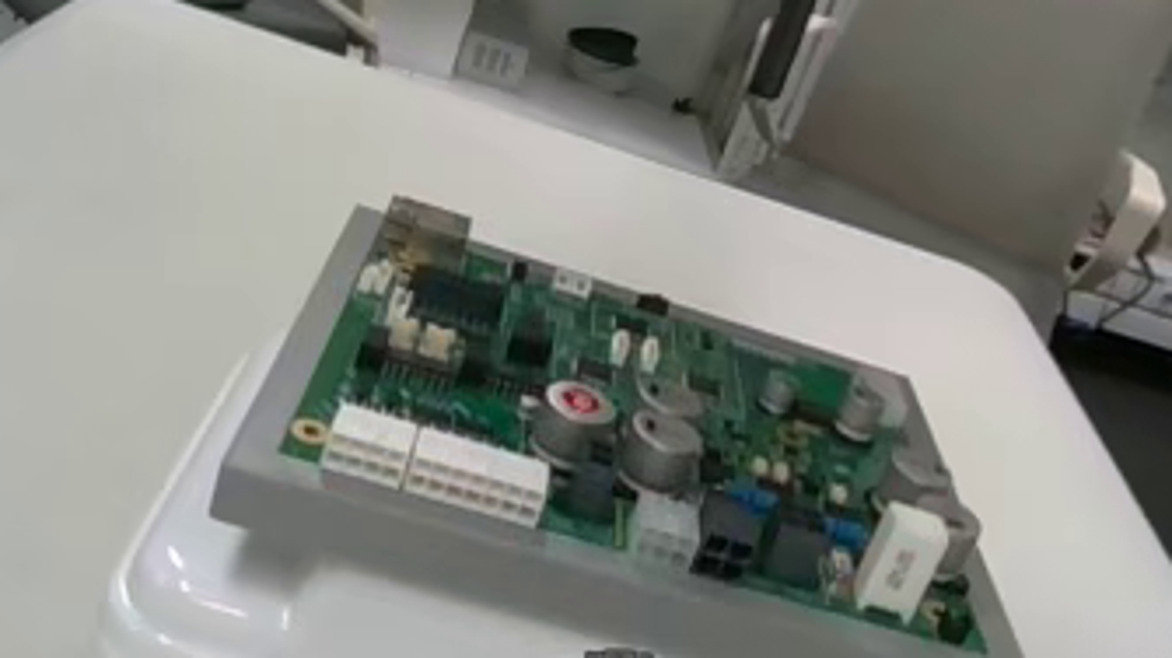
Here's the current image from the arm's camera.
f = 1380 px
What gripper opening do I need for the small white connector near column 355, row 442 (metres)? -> 0.018 metres
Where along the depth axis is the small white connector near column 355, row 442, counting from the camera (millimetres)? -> 309 millimetres
